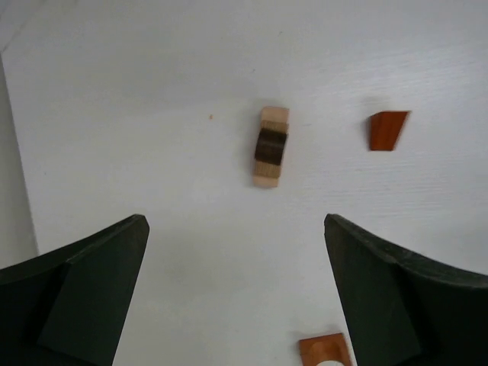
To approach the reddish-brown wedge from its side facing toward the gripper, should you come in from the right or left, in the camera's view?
Left
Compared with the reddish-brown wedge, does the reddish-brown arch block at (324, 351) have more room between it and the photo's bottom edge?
No
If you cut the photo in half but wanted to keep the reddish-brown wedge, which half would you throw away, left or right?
Left
